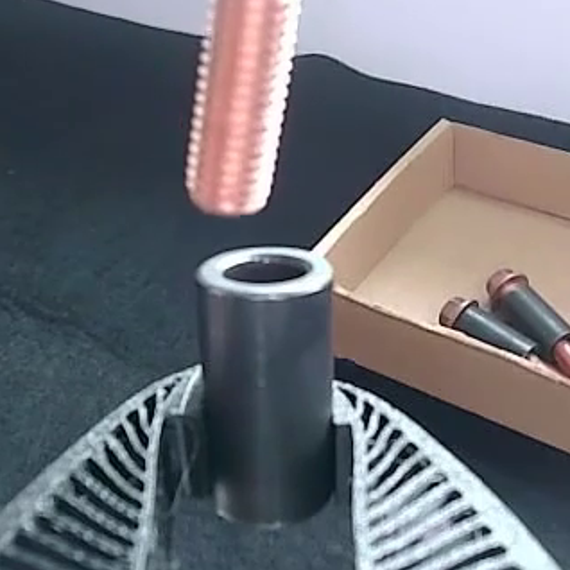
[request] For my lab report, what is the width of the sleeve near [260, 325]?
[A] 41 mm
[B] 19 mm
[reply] [B] 19 mm
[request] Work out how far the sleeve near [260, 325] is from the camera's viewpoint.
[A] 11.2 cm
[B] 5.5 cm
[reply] [A] 11.2 cm
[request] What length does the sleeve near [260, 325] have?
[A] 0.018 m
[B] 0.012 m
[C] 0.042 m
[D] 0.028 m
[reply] [C] 0.042 m
